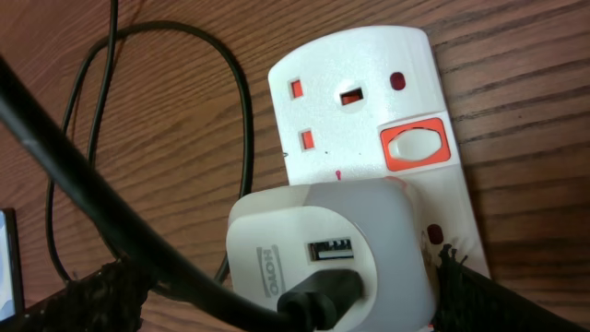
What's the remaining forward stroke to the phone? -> Approx. 6.8 inches.
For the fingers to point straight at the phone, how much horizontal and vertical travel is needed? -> Needs 12.2 inches left and 7.4 inches down to point at the phone.
